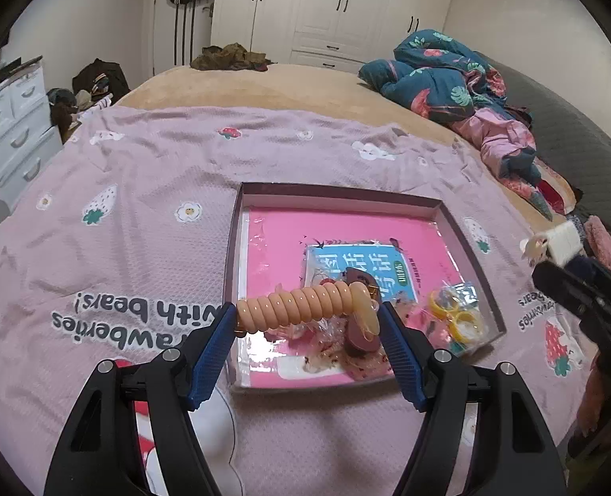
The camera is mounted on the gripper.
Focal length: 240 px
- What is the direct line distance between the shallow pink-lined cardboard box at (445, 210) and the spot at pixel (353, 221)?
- It comes to 15.5 centimeters.
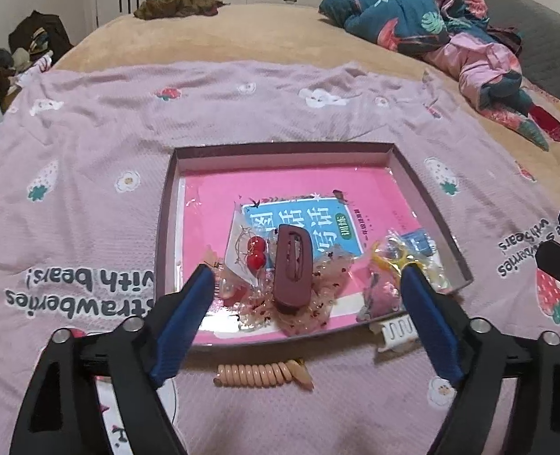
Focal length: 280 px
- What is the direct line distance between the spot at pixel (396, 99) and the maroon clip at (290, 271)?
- It comes to 49.6 centimeters.
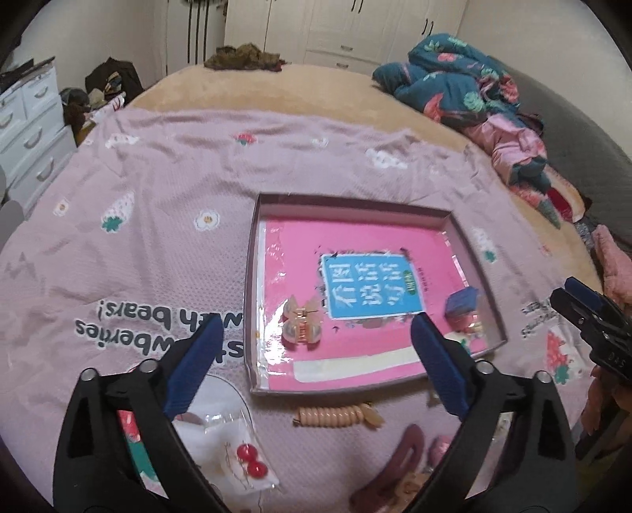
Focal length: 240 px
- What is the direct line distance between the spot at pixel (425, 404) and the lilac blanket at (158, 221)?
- It comes to 38.5 centimeters.
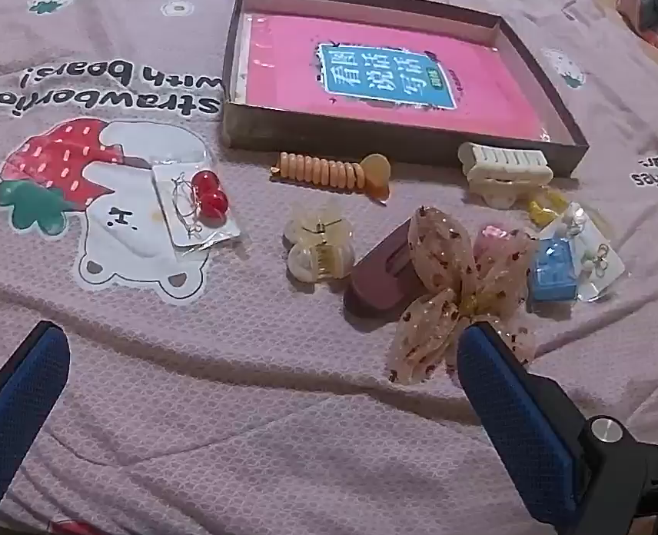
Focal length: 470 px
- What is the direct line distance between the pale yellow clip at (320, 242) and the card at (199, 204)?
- It comes to 7.5 centimeters.
